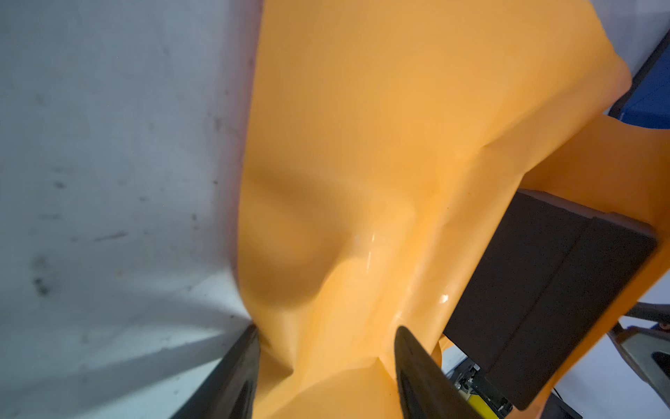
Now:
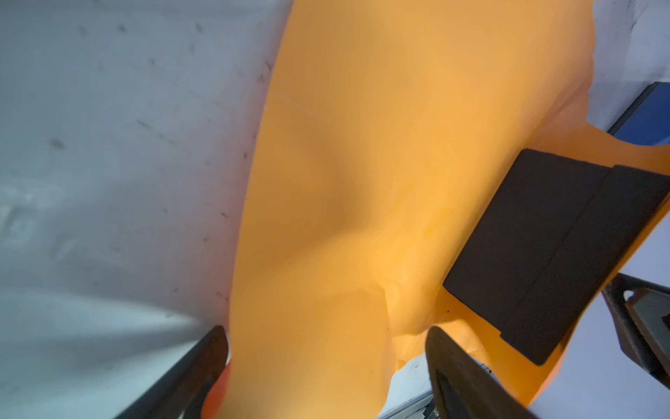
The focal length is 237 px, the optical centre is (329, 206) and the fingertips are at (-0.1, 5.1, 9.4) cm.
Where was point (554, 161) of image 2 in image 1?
[541, 207]
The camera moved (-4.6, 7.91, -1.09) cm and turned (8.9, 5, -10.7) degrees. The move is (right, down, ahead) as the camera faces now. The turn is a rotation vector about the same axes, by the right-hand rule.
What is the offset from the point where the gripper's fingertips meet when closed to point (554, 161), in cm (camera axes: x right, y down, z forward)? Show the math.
Same point in image 1: (541, 207)
Lens distortion: small
With the camera's turn undone = (541, 207) rotated by (-8.9, -5, 10.7) degrees = (504, 279)
Shift in y = 279 - 161 = 118 px
Pixels from centre = 279 - 206 = 73 px
Depth = (focal length × move down - pixels from centre × move ahead) / shift = (237 × 7.91 - 73 × (-1.09)) / 118 = (1874.67 - (-79.57)) / 118 = 1954.24 / 118 = 16.6 cm
Right of the camera ≈ 15.9 cm
Down from the camera ≈ -2.9 cm
Offset = (right, down, depth) - fingertips = (15.9, -2.9, 16.6) - (-0.1, 5.1, 9.4) = (16.0, -8.0, 7.2) cm
Would the fingertips close on that exact spot? no
